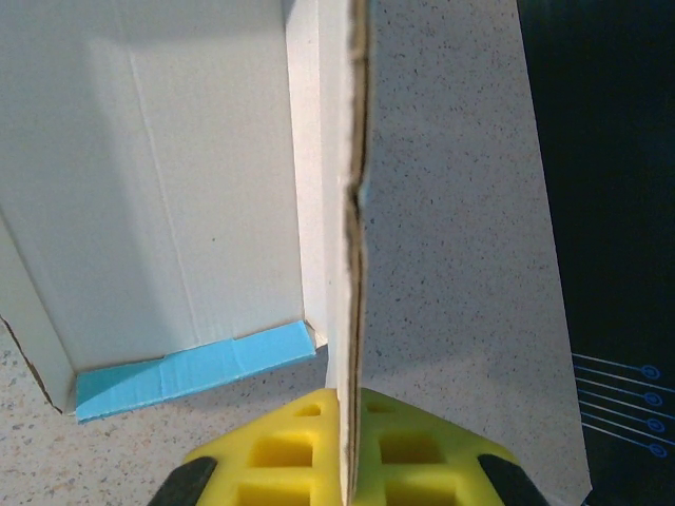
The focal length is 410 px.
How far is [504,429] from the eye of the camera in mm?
456

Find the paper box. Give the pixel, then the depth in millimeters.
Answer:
[200,179], 206 millimeters

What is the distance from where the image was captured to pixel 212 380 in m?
0.22

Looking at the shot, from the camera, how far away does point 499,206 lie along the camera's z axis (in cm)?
42.3

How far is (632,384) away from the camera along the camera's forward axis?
484 millimetres

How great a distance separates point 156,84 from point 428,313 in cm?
28.2

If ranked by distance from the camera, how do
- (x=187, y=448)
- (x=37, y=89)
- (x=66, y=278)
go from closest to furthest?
(x=37, y=89) < (x=66, y=278) < (x=187, y=448)

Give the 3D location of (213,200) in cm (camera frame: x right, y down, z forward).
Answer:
(-6.4, -2.9, 21.2)

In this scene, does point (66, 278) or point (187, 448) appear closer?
point (66, 278)

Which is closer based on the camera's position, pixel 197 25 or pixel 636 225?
pixel 197 25

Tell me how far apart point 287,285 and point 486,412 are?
30.6 centimetres

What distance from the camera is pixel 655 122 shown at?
36.9 centimetres

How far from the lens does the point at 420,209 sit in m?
0.36

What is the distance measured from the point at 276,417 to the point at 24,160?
175 mm

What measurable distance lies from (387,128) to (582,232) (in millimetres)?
276

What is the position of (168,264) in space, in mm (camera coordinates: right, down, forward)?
(-89, 4, 215)

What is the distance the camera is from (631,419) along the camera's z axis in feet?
1.65

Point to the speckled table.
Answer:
[454,211]

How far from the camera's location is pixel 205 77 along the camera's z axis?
0.19 meters
